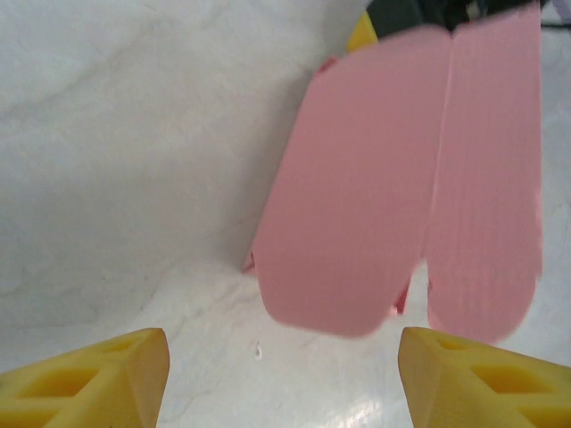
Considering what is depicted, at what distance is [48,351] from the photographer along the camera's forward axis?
19.6cm

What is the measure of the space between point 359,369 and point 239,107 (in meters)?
0.223

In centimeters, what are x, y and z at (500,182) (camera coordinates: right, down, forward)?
(9.2, -1.4, 14.4)

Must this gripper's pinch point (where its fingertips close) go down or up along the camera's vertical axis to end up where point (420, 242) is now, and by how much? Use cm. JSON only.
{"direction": "up", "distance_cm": 2.3}

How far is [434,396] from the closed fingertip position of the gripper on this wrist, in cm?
3.7

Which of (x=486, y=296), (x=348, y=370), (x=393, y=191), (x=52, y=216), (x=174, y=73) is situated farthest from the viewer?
(x=174, y=73)

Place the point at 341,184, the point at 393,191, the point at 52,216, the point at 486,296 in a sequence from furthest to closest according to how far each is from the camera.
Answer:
the point at 52,216
the point at 341,184
the point at 393,191
the point at 486,296

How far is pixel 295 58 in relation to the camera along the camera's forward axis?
32.2 centimetres

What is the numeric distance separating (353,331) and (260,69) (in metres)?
0.236

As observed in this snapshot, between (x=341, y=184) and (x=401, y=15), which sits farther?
(x=401, y=15)

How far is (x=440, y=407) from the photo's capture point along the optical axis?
0.071m

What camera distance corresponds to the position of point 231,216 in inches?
10.09

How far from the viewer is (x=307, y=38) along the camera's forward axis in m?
0.334

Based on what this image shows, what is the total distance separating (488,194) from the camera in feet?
0.474

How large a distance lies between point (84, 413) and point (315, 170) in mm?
172

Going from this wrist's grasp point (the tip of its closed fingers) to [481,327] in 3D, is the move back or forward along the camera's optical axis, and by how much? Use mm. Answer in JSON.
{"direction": "forward", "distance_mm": 40}

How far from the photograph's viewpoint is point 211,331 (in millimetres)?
229

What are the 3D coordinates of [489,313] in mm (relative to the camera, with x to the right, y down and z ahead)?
(80, 38, 132)

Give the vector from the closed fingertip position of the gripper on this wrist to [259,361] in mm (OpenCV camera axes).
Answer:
(-15, 63, 140)

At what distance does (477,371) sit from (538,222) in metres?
0.091

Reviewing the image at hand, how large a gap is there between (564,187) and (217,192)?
1.321 feet

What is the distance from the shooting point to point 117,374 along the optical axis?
67mm

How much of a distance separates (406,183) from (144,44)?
0.759 ft

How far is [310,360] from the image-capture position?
0.245 meters

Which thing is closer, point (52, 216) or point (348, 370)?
point (52, 216)

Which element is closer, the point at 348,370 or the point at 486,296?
the point at 486,296

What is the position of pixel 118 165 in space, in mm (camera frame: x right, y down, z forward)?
(-111, -34, 239)
